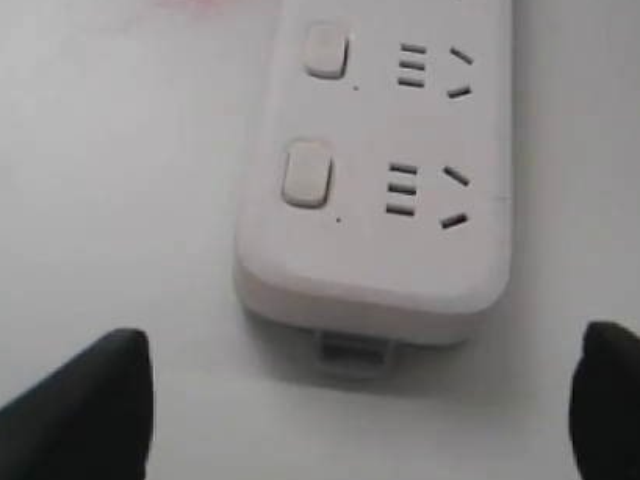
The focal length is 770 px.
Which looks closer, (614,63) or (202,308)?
(202,308)

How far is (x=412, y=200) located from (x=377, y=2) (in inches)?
2.57

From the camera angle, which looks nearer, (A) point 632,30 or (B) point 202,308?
(B) point 202,308

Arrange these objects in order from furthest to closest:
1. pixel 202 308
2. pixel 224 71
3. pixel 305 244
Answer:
pixel 224 71 → pixel 202 308 → pixel 305 244

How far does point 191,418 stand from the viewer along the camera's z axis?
19.4cm

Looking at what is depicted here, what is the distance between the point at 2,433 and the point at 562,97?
0.717 feet

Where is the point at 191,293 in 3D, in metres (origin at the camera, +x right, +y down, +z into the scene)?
(-0.034, 0.014, 0.210)

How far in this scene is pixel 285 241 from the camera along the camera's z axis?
0.180 metres

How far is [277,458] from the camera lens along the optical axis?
0.631 ft

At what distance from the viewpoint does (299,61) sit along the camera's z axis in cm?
20.5

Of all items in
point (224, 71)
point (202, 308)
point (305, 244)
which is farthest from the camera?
point (224, 71)

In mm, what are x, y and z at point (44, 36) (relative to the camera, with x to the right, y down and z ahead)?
(-86, -64, 244)

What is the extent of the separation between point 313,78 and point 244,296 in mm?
61

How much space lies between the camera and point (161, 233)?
0.218 metres

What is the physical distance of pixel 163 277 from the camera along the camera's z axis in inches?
8.31

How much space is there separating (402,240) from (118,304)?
7.8 cm

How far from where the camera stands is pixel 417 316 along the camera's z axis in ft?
0.603

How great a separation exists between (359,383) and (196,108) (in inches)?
3.89

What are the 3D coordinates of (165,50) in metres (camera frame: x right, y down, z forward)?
(-0.050, -0.061, 0.248)

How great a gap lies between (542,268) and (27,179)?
150mm

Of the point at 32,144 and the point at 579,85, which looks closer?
the point at 32,144

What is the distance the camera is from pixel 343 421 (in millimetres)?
198

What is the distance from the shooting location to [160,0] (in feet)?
0.843
